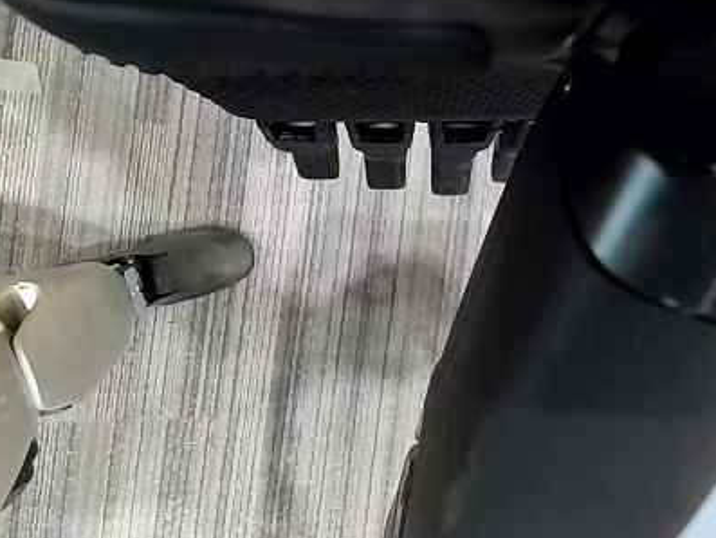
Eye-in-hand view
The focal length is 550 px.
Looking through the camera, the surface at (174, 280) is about 56.9 cm away.
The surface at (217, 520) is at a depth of 62.6 cm.
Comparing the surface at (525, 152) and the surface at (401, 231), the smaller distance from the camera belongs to the surface at (525, 152).
